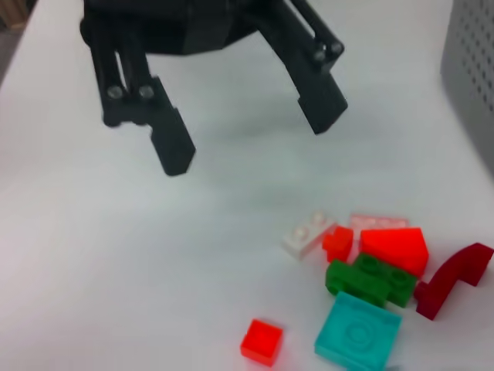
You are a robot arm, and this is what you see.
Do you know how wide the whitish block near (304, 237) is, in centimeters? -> 1.4 centimetres
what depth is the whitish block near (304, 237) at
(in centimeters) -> 26.2 centimetres
